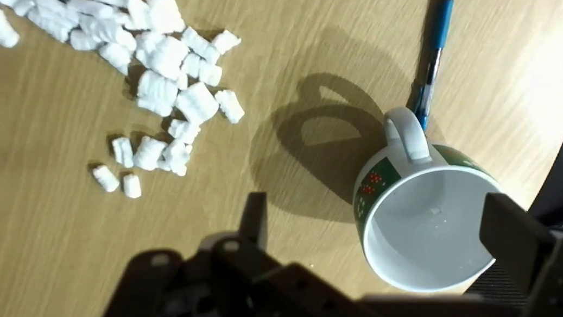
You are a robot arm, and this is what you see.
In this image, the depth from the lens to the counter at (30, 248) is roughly 41 cm.
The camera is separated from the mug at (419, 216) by 39 cm.
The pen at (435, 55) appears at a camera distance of 33 cm.
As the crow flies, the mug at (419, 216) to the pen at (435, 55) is 16 cm.
